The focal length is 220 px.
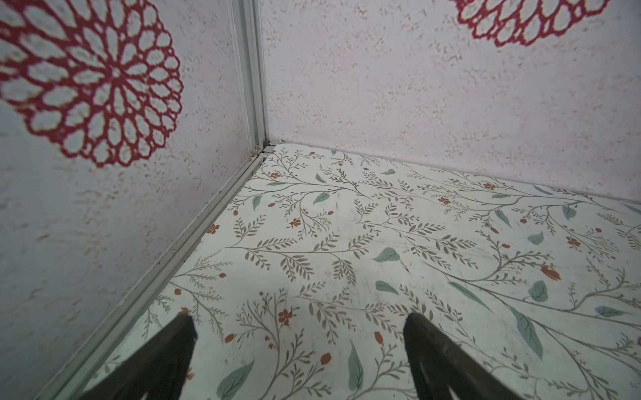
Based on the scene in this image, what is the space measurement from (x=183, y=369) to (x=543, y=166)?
525mm

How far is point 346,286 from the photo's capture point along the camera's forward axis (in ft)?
0.763

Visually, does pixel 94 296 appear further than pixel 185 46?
No

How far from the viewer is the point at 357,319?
210 mm

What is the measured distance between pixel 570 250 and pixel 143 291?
0.497 metres

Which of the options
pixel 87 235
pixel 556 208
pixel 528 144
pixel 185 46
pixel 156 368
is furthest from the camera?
pixel 528 144

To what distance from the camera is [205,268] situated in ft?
0.801

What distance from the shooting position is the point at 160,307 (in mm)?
212

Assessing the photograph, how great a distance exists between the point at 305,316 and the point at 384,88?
1.152 feet

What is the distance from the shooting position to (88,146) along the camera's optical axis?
0.206m

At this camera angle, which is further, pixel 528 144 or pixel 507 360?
pixel 528 144

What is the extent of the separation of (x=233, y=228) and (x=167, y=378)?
0.213 meters

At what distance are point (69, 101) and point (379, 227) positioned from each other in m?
0.333

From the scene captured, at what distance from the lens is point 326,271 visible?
0.244 metres

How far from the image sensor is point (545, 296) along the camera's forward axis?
0.229 metres

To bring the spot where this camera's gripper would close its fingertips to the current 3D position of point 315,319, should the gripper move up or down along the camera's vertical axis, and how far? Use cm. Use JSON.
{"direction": "down", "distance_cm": 5.5}

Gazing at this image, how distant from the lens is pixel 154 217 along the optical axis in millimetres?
286

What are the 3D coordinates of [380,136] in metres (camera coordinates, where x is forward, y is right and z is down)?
(0.424, 0.143, -0.110)

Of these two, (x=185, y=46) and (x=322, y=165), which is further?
(x=322, y=165)

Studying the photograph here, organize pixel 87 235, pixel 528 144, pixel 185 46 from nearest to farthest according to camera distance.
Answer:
pixel 87 235, pixel 185 46, pixel 528 144

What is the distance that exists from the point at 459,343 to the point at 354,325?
0.093 meters

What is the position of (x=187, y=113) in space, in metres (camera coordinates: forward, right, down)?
(0.307, -0.160, -0.109)

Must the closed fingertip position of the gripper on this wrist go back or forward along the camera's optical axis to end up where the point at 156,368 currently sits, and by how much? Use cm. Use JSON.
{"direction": "back", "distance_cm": 2.4}

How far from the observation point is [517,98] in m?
0.333

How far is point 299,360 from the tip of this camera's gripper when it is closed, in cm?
11.6

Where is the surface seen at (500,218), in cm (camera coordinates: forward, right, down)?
(30.8, 27.1, 2.6)

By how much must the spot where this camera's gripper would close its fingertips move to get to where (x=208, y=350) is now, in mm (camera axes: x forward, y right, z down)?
(93, -80, 69)
